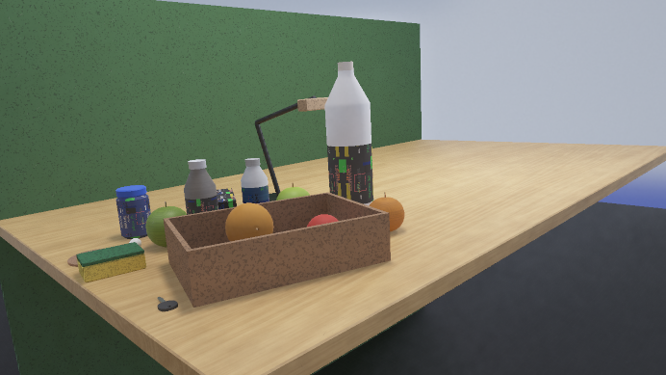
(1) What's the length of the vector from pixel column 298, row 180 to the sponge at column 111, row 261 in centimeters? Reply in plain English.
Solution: In the real scene, pixel column 298, row 180 and the sponge at column 111, row 261 are separated by 79.0 cm, point to point.
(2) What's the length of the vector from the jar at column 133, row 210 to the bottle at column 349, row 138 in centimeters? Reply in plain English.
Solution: In the real scene, the jar at column 133, row 210 and the bottle at column 349, row 138 are separated by 44.0 cm, point to point.
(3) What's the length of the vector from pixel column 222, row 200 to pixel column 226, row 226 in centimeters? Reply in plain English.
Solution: In the real scene, pixel column 222, row 200 and pixel column 226, row 226 are separated by 17.6 cm, point to point.
